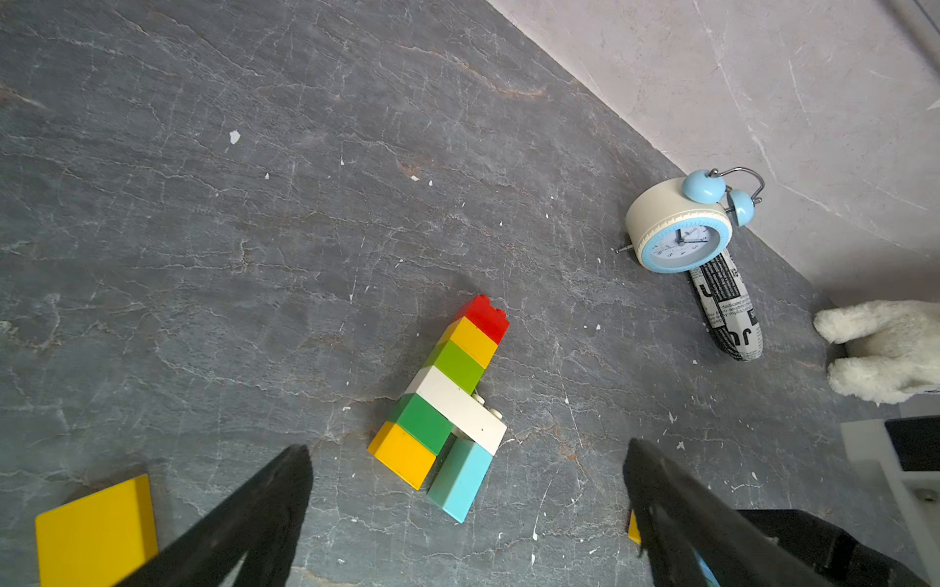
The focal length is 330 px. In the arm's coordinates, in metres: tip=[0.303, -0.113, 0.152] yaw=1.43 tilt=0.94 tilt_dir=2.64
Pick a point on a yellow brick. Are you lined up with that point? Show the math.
Yellow brick: pixel (396, 449)
Spot straight below the gripper: (386, 446)
Gap right in the image ≈ 0.006 m
Gap up in the image ≈ -0.002 m
Image right, in the arm's axes = (cos(yaw), sin(yaw)) = (cos(1.43), sin(1.43)) = (0.140, 0.990)
Image up, in the arm's axes = (-sin(yaw), cos(yaw)) = (-0.990, 0.140)
Move = gap right × image right + gap up × image up = 0.006 × (0.140, 0.990) + (-0.002) × (-0.990, 0.140) = (0.003, 0.006) m
New position = tip + move = (0.303, -0.113) + (0.003, 0.006) = (0.306, -0.107) m
Distance to move = √(0.003² + 0.006²) = 0.007 m
Lined up (within 0.02 m)? 0.007 < 0.02, so yes
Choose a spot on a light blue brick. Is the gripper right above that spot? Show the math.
Light blue brick: pixel (461, 473)
Spot straight below the gripper: (386, 446)
Gap right in the image ≈ 0.047 m
Gap up in the image ≈ -0.016 m
Image right, in the arm's axes = (cos(yaw), sin(yaw)) = (cos(1.43), sin(1.43)) = (0.140, 0.990)
Image up, in the arm's axes = (-sin(yaw), cos(yaw)) = (-0.990, 0.140)
Move = gap right × image right + gap up × image up = 0.047 × (0.140, 0.990) + (-0.016) × (-0.990, 0.140) = (0.022, 0.044) m
New position = tip + move = (0.303, -0.113) + (0.022, 0.044) = (0.325, -0.069) m
Distance to move = √(0.022² + 0.044²) = 0.049 m
Lined up (within 0.02 m)? 0.049 ≥ 0.02, so no
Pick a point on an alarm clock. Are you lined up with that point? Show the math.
Alarm clock: pixel (677, 221)
Spot straight below the gripper: (386, 446)
Gap right in the image ≈ 0.239 m
Gap up in the image ≈ 0.170 m
Image right, in the arm's axes = (cos(yaw), sin(yaw)) = (cos(1.43), sin(1.43)) = (0.140, 0.990)
Image up, in the arm's axes = (-sin(yaw), cos(yaw)) = (-0.990, 0.140)
Move = gap right × image right + gap up × image up = 0.239 × (0.140, 0.990) + 0.170 × (-0.990, 0.140) = (-0.135, 0.260) m
New position = tip + move = (0.303, -0.113) + (-0.135, 0.260) = (0.168, 0.147) m
Distance to move = √((-0.135)² + 0.260²) = 0.293 m
Lined up (within 0.02 m)? 0.293 ≥ 0.02, so no
